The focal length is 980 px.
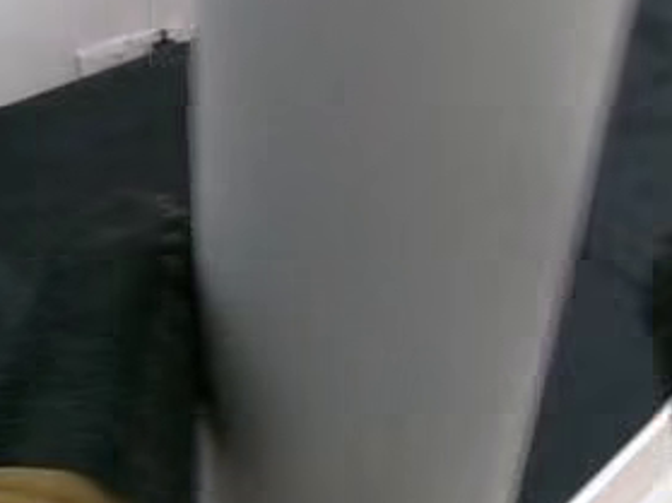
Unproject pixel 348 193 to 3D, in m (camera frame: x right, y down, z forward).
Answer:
(0.001, -0.004, 0.073)

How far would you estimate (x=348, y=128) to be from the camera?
71 mm

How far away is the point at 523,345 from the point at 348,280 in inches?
0.71

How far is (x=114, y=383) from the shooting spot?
0.230 ft

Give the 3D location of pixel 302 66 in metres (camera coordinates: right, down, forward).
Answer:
(-0.002, -0.014, 0.071)

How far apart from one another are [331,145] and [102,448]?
0.088 ft

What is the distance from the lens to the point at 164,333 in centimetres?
7.9

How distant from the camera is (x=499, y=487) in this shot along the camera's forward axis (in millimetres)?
94

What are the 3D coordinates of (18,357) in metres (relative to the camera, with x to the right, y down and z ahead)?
(-0.023, 0.008, 0.072)

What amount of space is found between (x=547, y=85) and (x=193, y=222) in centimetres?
3.7

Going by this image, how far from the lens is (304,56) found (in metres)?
0.07

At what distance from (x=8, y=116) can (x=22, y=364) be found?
40.6cm

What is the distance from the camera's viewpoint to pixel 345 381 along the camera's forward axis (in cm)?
8.2

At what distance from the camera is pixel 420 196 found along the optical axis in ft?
0.24

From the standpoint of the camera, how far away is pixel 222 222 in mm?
81

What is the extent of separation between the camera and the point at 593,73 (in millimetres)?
74

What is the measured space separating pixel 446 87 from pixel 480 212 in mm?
11
